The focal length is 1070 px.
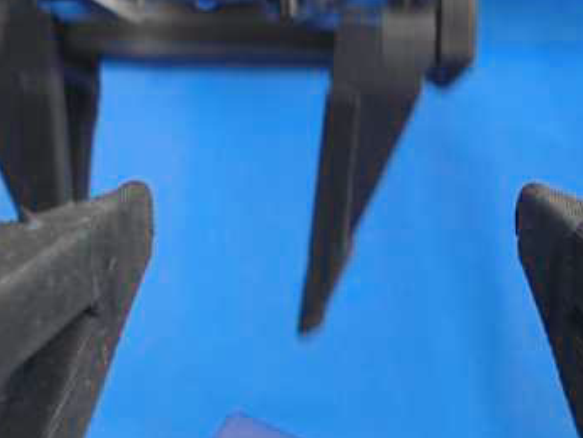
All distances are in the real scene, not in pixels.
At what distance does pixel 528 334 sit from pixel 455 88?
0.168m

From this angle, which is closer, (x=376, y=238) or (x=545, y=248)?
(x=545, y=248)

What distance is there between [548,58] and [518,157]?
8.8cm

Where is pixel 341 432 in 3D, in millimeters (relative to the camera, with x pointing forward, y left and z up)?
(465, -21, -91)

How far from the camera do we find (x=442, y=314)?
0.510m

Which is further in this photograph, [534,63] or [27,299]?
[534,63]

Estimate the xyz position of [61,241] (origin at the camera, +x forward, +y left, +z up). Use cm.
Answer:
(13.1, 2.8, -0.3)

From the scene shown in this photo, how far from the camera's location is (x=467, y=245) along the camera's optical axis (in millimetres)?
537

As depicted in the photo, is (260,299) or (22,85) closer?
(22,85)

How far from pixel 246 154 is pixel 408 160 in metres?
0.087

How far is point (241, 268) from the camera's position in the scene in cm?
52.2

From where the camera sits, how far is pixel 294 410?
47.2 cm

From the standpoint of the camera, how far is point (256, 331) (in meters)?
0.499

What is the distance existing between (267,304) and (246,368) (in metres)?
0.037

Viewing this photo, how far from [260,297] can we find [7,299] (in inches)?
15.73

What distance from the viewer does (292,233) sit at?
1.765 feet

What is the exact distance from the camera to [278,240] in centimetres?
53.5

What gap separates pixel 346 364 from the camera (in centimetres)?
48.8

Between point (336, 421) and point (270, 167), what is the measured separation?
0.506ft

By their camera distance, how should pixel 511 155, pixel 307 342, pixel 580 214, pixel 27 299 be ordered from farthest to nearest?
pixel 511 155 > pixel 307 342 > pixel 580 214 > pixel 27 299

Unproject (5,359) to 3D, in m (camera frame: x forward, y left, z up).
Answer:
(0.114, 0.030, -0.015)

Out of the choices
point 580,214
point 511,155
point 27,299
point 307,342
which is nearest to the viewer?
point 27,299

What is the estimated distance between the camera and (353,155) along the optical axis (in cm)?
25.8
